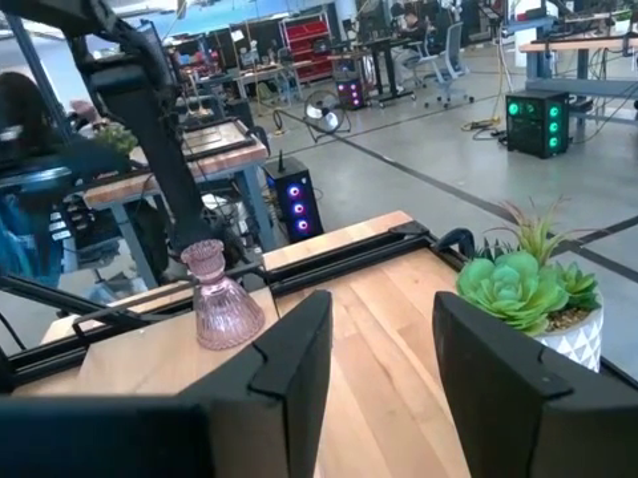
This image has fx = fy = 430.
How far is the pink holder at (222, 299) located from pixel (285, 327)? 1.1 ft
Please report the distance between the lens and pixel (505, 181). 10.0 ft
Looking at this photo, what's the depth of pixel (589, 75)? 10.6 ft
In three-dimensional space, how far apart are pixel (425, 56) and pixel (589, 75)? 8.1 ft
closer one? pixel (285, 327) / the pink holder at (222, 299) pixel (285, 327)
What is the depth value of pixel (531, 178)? 9.8 ft
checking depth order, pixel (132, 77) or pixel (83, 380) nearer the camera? pixel (83, 380)
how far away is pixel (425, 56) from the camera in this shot 17.5 ft
